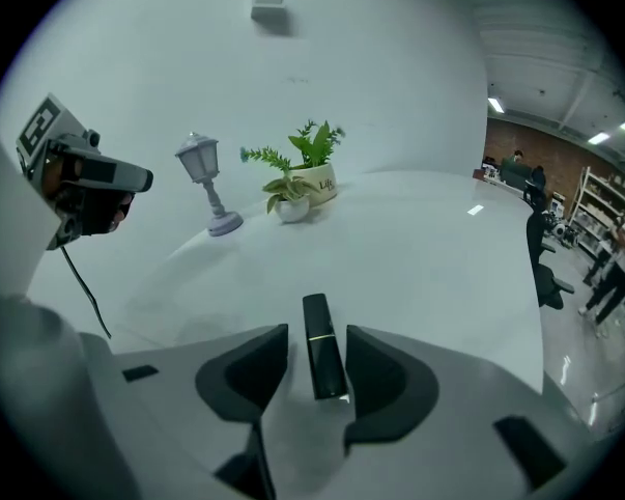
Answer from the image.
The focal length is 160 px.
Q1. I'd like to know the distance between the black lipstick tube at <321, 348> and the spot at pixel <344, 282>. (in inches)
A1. About 2.9 inches apart.

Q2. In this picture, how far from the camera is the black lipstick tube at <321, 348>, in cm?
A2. 9.4 centimeters from the camera.

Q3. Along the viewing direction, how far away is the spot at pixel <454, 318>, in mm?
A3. Roughly 101 millimeters from the viewpoint.

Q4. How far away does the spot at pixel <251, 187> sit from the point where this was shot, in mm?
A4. 421 millimeters or so.

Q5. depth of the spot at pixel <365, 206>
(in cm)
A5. 29.6 centimeters or so.

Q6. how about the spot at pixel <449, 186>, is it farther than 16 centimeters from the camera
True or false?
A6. true

